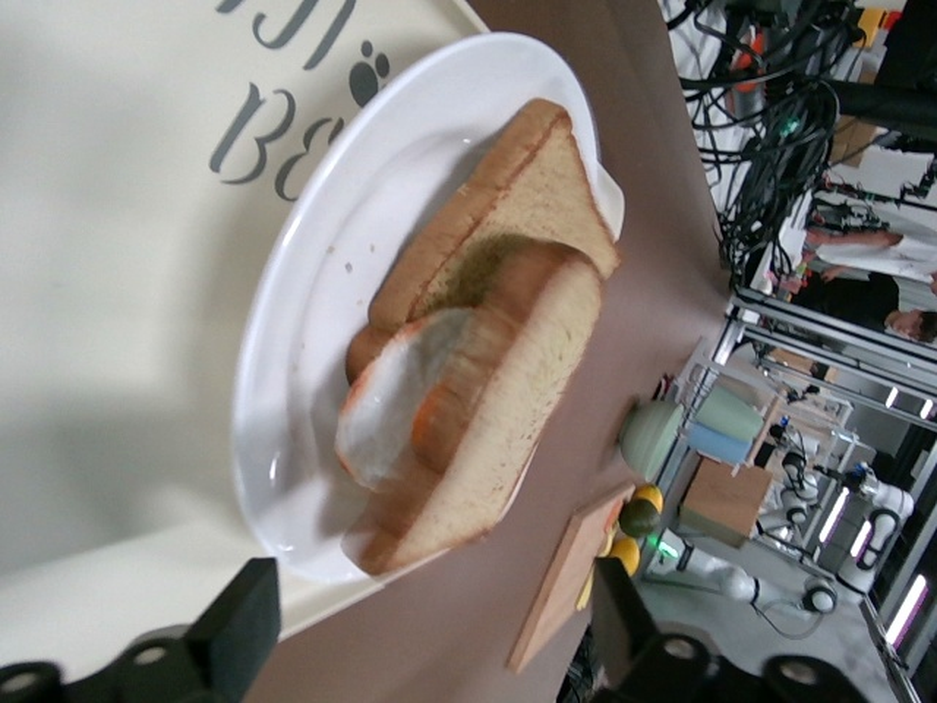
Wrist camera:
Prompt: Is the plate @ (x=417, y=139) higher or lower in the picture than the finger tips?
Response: The plate @ (x=417, y=139) is higher in the picture.

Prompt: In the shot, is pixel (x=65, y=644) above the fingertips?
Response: No.

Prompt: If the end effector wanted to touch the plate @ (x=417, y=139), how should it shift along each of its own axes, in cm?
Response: The plate is 0.8 centimeters to the left, 13.2 centimeters up and 3.5 centimeters forward.

